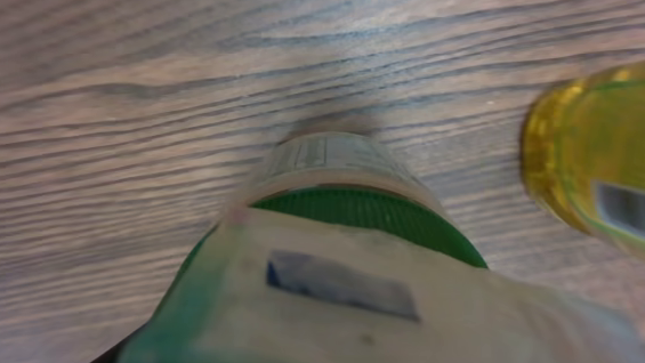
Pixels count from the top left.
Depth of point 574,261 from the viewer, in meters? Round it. ~0.17 m
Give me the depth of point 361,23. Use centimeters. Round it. ~15 cm
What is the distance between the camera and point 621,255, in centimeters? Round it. ~16 cm
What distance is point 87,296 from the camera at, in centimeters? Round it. ~18 cm
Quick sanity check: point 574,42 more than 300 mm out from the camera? No
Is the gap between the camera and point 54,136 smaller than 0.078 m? No
